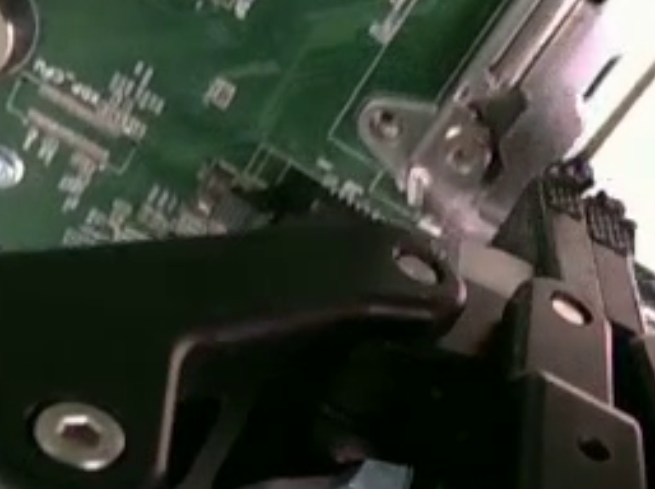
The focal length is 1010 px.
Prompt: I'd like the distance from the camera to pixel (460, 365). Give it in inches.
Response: 4.3 inches

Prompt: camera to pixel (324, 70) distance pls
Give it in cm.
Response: 16.7 centimeters

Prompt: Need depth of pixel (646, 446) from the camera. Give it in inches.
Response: 4.2 inches

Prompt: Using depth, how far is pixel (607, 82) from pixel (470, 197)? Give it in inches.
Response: 1.2 inches

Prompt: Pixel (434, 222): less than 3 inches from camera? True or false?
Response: false

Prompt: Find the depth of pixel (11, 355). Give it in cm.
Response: 7.9 centimeters

